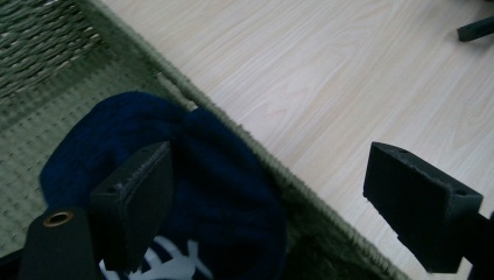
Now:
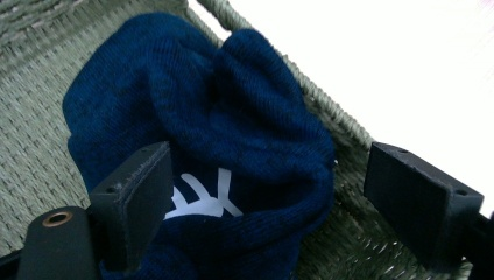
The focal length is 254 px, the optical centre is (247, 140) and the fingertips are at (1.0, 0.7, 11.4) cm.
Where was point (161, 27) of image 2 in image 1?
[127, 108]
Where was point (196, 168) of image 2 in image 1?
[166, 232]
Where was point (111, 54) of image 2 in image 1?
[82, 136]
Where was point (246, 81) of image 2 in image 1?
[202, 157]
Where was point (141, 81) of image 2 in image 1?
[108, 161]
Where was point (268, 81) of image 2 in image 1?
[223, 153]
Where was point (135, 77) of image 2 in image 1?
[104, 158]
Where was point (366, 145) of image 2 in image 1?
[313, 204]
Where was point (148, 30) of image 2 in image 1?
[115, 113]
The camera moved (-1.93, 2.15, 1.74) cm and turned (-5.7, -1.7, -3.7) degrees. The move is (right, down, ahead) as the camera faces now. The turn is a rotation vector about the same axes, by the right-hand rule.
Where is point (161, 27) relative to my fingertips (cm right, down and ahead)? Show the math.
In image 1: (127, 108)
Lens distortion: small
Without the rotation = (127, 108) rotated by (5.7, 1.7, 3.7) degrees = (137, 75)
Disparity in y = 75 - 27 = 48 px
Pixels from centre = 75 - 140 = -65 px
Depth = (focal length * move down - pixels from centre * move ahead) / disparity = (254 * 2.15 - (-65) * 1.74) / 48 = (546.1 - (-113.1)) / 48 = 659.2 / 48 = 13.7 cm
Right of the camera = (x - centre x) * depth / focal length = (161 - 247) * 13.7 / 254 = -4.6 cm
Down from the camera = (y - centre y) * depth / focal length = (27 - 140) * 13.7 / 254 = -6.1 cm
From the fingertips = (right, down, depth) - fingertips = (-4.6, -6.1, 13.7) - (1.0, 0.7, 11.4) = (-5.6, -6.8, 2.3) cm
If I closed now, would that point be between the fingertips? no
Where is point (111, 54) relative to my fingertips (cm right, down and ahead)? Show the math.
In image 1: (82, 136)
Lens distortion: small
Without the rotation = (82, 136) rotated by (5.7, 1.7, 3.7) degrees = (93, 101)
Disparity in y = 101 - 54 = 47 px
Pixels from centre = 101 - 140 = -39 px
Depth = (focal length * move down - pixels from centre * move ahead) / disparity = (254 * 2.15 - (-39) * 1.74) / 47 = (546.1 - (-67.86)) / 47 = 613.96 / 47 = 13.1 cm
Right of the camera = (x - centre x) * depth / focal length = (111 - 247) * 13.1 / 254 = -7.0 cm
Down from the camera = (y - centre y) * depth / focal length = (54 - 140) * 13.1 / 254 = -4.4 cm
From the fingertips = (right, down, depth) - fingertips = (-7.0, -4.4, 13.1) - (1.0, 0.7, 11.4) = (-8.0, -5.1, 1.7) cm
If I closed now, would that point be between the fingertips? no
